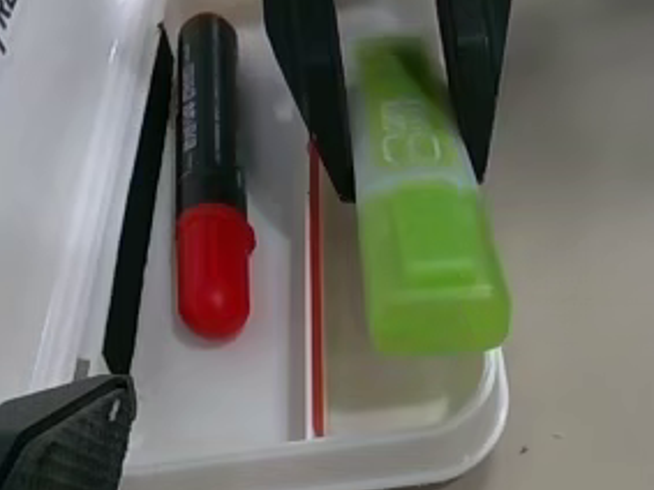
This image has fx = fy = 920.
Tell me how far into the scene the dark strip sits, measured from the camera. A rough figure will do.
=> 24 centimeters
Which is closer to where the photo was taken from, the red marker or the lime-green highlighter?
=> the lime-green highlighter
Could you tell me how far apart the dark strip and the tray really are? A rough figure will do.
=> 10 centimeters
